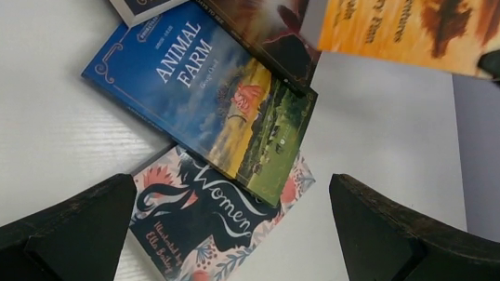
1. If only the blue Animal Farm book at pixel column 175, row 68 can move, must it move right to line up with the gripper?
yes
2. After a forward step of 9 inches, would the gripper's fingertips sit short of the blue Animal Farm book?
no
